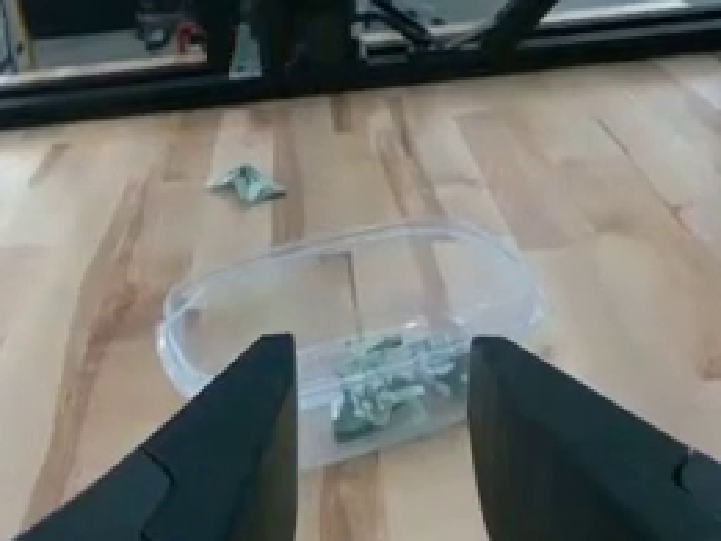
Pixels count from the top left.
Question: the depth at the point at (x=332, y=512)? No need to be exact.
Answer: Approximately 33 centimeters.

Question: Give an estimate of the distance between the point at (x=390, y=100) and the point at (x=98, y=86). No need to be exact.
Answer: approx 24 centimeters

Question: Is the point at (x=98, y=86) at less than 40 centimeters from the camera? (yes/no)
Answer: no

